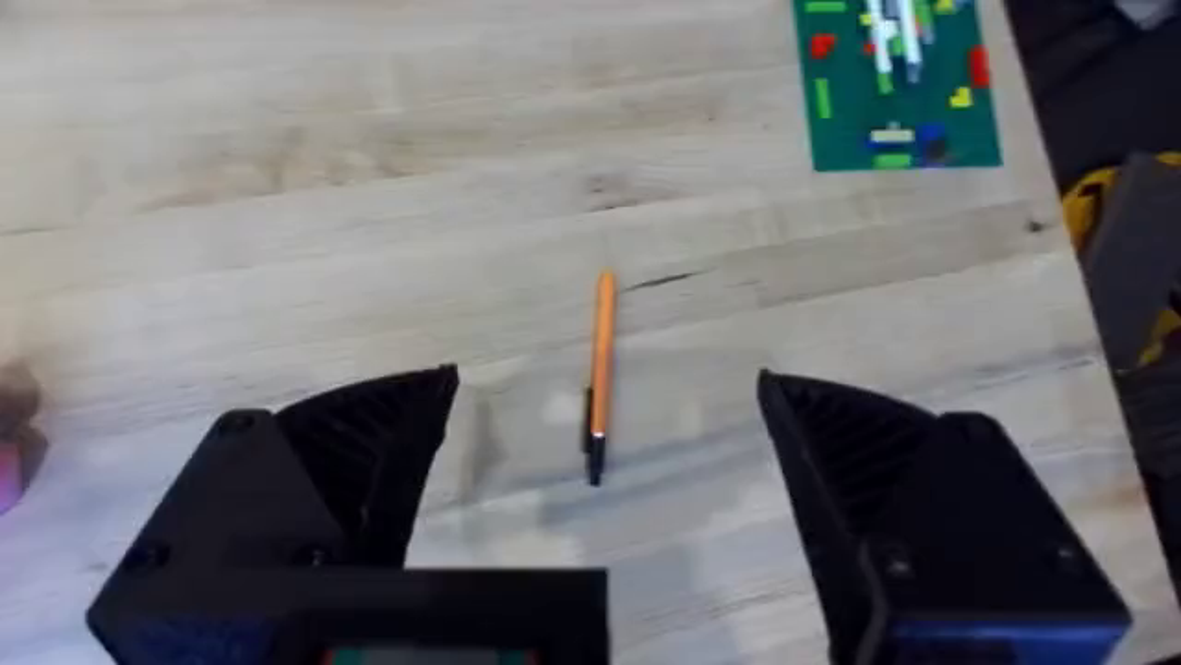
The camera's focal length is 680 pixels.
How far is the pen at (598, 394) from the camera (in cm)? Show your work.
Real size ≈ 14.4 cm
Opposite edges: (591, 484), (609, 273)
Size in pixels = √((609 - 591)² + (484 - 273)²) = 212 px
Distance from the camera = focal length × real size / size in pixels = 680 × 14.4 / 212 = 46.2 cm
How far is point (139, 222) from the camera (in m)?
0.433
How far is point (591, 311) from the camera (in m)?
0.471
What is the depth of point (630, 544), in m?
0.454
